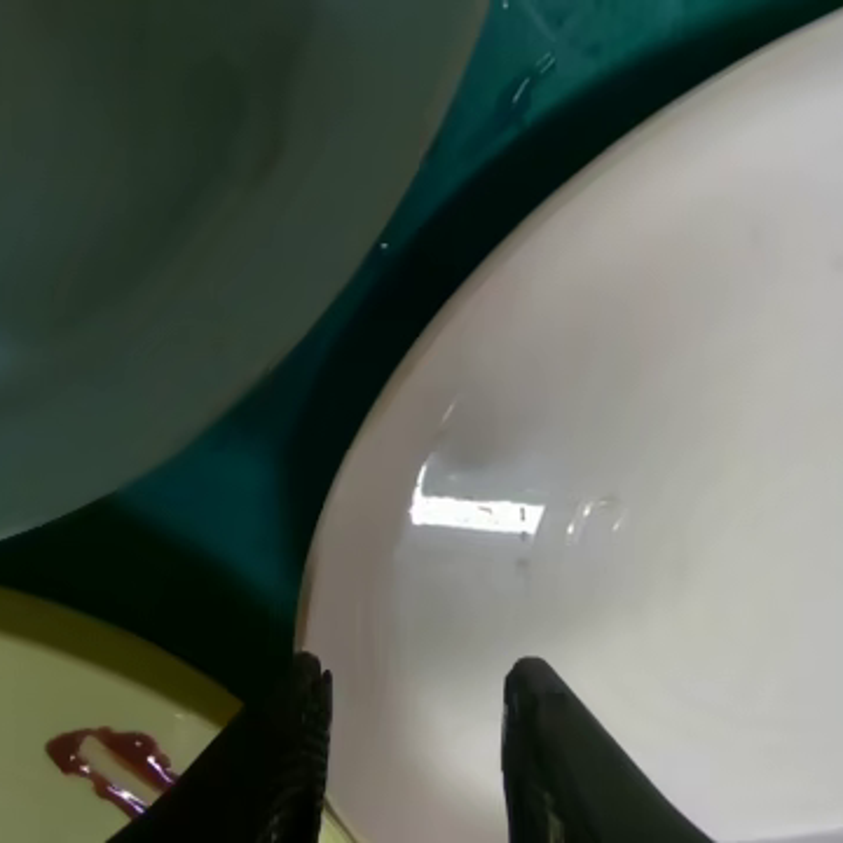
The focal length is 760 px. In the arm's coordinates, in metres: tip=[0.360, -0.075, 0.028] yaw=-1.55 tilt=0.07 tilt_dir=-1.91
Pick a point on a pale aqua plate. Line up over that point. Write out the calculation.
Pale aqua plate: pixel (19, 235)
Spot straight below the gripper: (401, 569)
Gap right in the image ≈ -0.049 m
Gap up in the image ≈ 0.051 m
Image right, in the arm's axes = (cos(yaw), sin(yaw)) = (cos(-1.55), sin(-1.55)) = (0.021, -1.000)
Image up, in the arm's axes = (-sin(yaw), cos(yaw)) = (1.000, 0.021)
Move = gap right × image right + gap up × image up = -0.049 × (0.021, -1.000) + 0.051 × (1.000, 0.021) = (0.050, 0.050) m
New position = tip + move = (0.360, -0.075) + (0.050, 0.050) = (0.410, -0.025) m
Length of the move = √(0.050² + 0.050²) = 0.071 m
Already lined up (within 0.02 m)? 0.071 ≥ 0.02, so no
